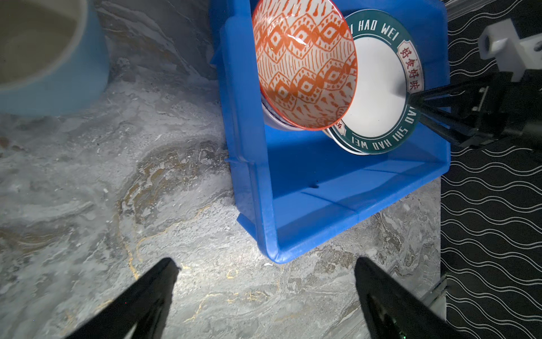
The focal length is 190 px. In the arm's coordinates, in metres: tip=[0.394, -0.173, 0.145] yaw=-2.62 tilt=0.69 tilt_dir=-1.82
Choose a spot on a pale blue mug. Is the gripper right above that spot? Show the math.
Pale blue mug: pixel (48, 76)
Spot straight below the gripper: (203, 209)
Offset right in the image ~ -0.085 m
Offset up in the image ~ 0.081 m
Image right, in the arm's axes = (cos(yaw), sin(yaw)) = (cos(-2.62), sin(-2.62)) = (-0.867, -0.498)
Image up, in the arm's axes = (-sin(yaw), cos(yaw)) = (0.498, -0.867)
Move = offset right * image right + offset up * image up = -0.085 * (-0.867, -0.498) + 0.081 * (0.498, -0.867) = (0.114, -0.028) m
Goal = tip + move = (0.394, -0.173) + (0.114, -0.028) = (0.508, -0.201) m
Distance to move = sqrt(0.114**2 + (-0.028)**2) = 0.117 m
Lined up (within 0.02 m)? 0.117 >= 0.02, so no
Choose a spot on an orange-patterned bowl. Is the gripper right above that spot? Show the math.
Orange-patterned bowl: pixel (305, 47)
Spot straight below the gripper: (203, 209)
Offset right in the image ~ 0.094 m
Offset up in the image ~ 0.166 m
Image right, in the arm's axes = (cos(yaw), sin(yaw)) = (cos(-2.62), sin(-2.62)) = (-0.867, -0.498)
Image up, in the arm's axes = (-sin(yaw), cos(yaw)) = (0.498, -0.867)
Move = offset right * image right + offset up * image up = 0.094 * (-0.867, -0.498) + 0.166 * (0.498, -0.867) = (0.001, -0.191) m
Goal = tip + move = (0.394, -0.173) + (0.001, -0.191) = (0.395, -0.364) m
Distance to move = sqrt(0.001**2 + (-0.191)**2) = 0.191 m
Lined up (within 0.02 m)? 0.191 >= 0.02, so no
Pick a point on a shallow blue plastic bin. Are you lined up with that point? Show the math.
Shallow blue plastic bin: pixel (307, 188)
Spot straight below the gripper: (203, 209)
Offset right in the image ~ 0.147 m
Offset up in the image ~ 0.013 m
Image right, in the arm's axes = (cos(yaw), sin(yaw)) = (cos(-2.62), sin(-2.62)) = (-0.867, -0.498)
Image up, in the arm's axes = (-sin(yaw), cos(yaw)) = (0.498, -0.867)
Move = offset right * image right + offset up * image up = 0.147 * (-0.867, -0.498) + 0.013 * (0.498, -0.867) = (-0.121, -0.084) m
Goal = tip + move = (0.394, -0.173) + (-0.121, -0.084) = (0.273, -0.257) m
Distance to move = sqrt((-0.121)**2 + (-0.084)**2) = 0.147 m
Lined up (within 0.02 m)? 0.147 >= 0.02, so no
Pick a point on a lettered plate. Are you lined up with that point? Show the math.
Lettered plate: pixel (377, 124)
Spot straight below the gripper: (203, 209)
Offset right in the image ~ 0.239 m
Offset up in the image ~ 0.101 m
Image right, in the arm's axes = (cos(yaw), sin(yaw)) = (cos(-2.62), sin(-2.62)) = (-0.867, -0.498)
Image up, in the arm's axes = (-sin(yaw), cos(yaw)) = (0.498, -0.867)
Move = offset right * image right + offset up * image up = 0.239 * (-0.867, -0.498) + 0.101 * (0.498, -0.867) = (-0.157, -0.207) m
Goal = tip + move = (0.394, -0.173) + (-0.157, -0.207) = (0.237, -0.380) m
Distance to move = sqrt((-0.157)**2 + (-0.207)**2) = 0.260 m
Lined up (within 0.02 m)? 0.260 >= 0.02, so no
